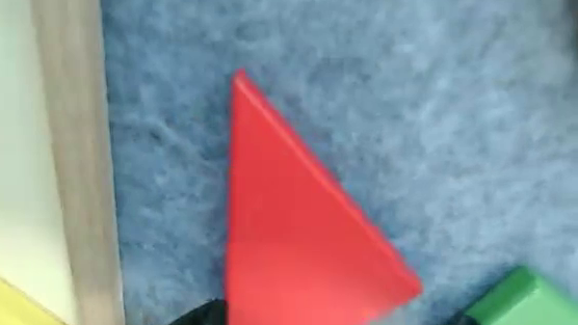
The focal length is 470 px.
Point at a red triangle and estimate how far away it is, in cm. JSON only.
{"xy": [313, 270], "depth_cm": 10.7}
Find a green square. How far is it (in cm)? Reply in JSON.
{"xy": [528, 317], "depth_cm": 11.7}
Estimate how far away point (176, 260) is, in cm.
12.1
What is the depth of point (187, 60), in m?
0.10
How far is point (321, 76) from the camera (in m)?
0.10
